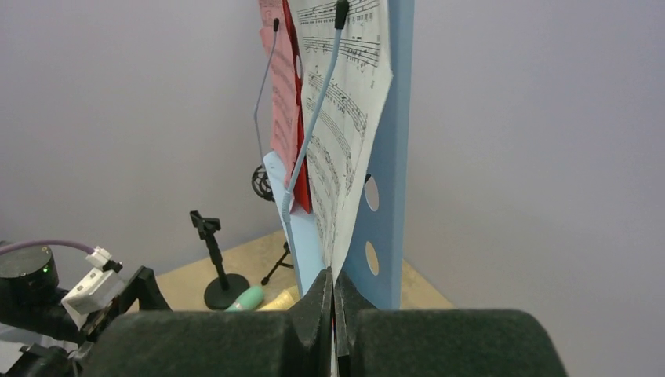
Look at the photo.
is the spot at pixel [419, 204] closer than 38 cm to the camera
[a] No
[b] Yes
a
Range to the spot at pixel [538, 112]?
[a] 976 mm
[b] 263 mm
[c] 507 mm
c
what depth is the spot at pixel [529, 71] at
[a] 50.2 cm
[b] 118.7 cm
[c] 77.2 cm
a
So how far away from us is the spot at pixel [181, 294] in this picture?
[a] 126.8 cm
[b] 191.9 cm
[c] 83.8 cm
c
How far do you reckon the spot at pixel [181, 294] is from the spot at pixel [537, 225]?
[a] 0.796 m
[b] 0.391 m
a
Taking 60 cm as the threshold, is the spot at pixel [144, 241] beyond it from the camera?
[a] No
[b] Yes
b
